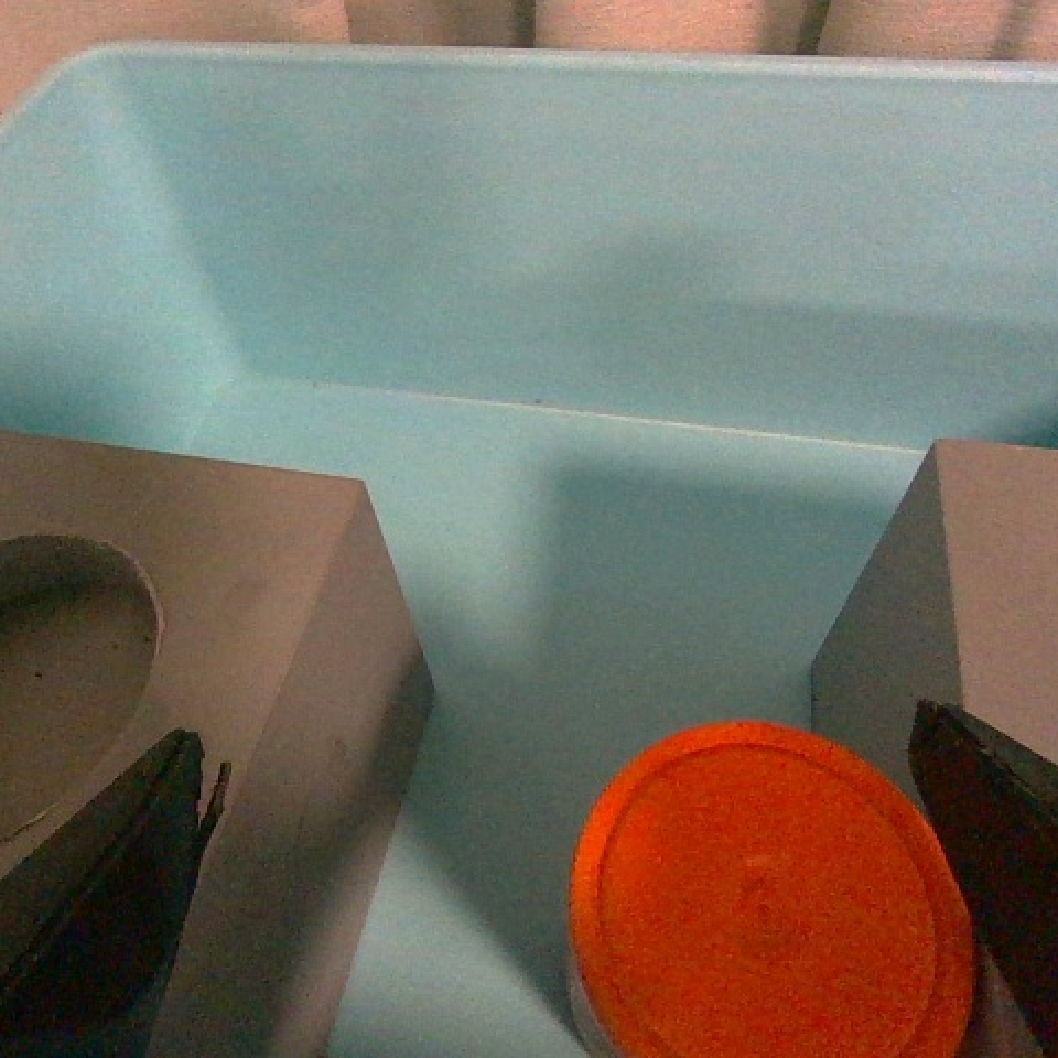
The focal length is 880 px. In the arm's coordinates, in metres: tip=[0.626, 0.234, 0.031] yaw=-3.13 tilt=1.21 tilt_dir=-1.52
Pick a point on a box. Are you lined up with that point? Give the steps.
Box: pixel (36, 605)
Spot straight below the gripper: (541, 962)
Gap right in the image ≈ -0.084 m
Gap up in the image ≈ 0.041 m
Image right, in the arm's axes = (cos(yaw), sin(yaw)) = (cos(-3.13), sin(-3.13)) = (-1.000, -0.012)
Image up, in the arm's axes = (-sin(yaw), cos(yaw)) = (0.012, -1.000)
Move = gap right * image right + gap up * image up = -0.084 * (-1.000, -0.012) + 0.041 * (0.012, -1.000) = (0.084, -0.040) m
Target = tip + move = (0.626, 0.234) + (0.084, -0.040) = (0.710, 0.194) m
Distance to move = sqrt(0.084^2 + (-0.040)^2) = 0.093 m
Lined up (within 0.02 m)? 0.093 >= 0.02, so no
